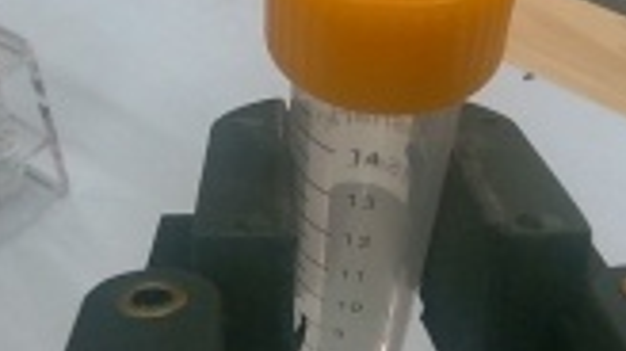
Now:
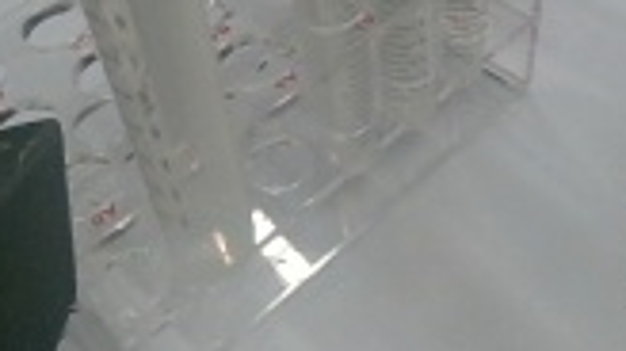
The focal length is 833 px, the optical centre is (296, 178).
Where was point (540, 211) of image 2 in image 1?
[62, 286]
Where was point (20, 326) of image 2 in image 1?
on the gripper
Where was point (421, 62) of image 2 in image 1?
out of view
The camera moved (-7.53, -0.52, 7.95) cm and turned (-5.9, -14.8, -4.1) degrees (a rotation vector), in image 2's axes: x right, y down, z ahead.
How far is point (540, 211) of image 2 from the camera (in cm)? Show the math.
In image 1: (62, 286)
Lens distortion: small
Without the rotation = (62, 286) rotated by (5.9, 14.8, 4.1) degrees = (280, 188)
Shift in x = 280 − 540 = -260 px
Pixels from centre = 280 − 296 = -16 px
Depth = (focal length × move right − pixels from centre × move ahead) ÷ shift = (833 × (-7.53) − (-16) × 7.95) ÷ (-260) = (-6272.49 − (-127.2)) ÷ (-260) = -6145.29 ÷ (-260) = 23.6 cm
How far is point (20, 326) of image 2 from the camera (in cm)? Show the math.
In image 1: it moves with the camera, so can't triangulate
Estimated depth ≈ 8.5 cm
